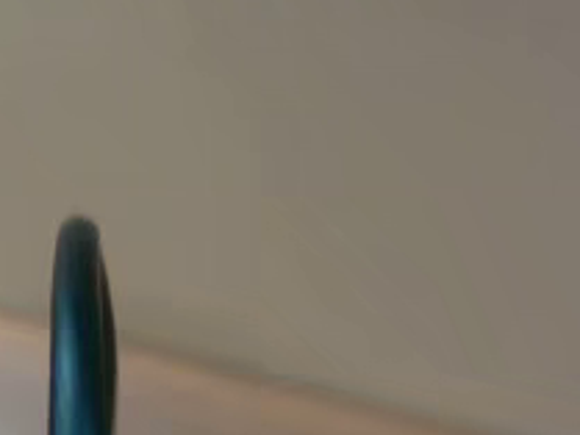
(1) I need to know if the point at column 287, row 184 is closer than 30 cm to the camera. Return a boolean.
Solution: False
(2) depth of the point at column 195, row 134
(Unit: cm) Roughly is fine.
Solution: 54 cm
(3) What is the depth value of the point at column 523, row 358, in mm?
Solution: 601 mm
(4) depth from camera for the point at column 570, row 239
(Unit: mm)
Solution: 524 mm
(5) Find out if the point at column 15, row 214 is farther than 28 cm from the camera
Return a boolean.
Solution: True
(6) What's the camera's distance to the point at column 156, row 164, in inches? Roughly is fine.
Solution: 22 in
